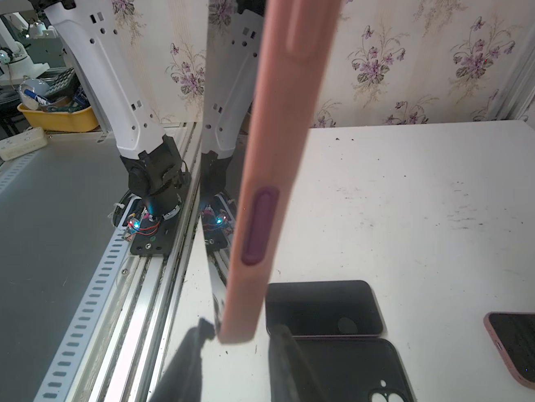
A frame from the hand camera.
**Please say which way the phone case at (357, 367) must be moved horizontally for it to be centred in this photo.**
Left.

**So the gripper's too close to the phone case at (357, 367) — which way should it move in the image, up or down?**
Up.

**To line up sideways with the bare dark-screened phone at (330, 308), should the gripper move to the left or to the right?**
Right.

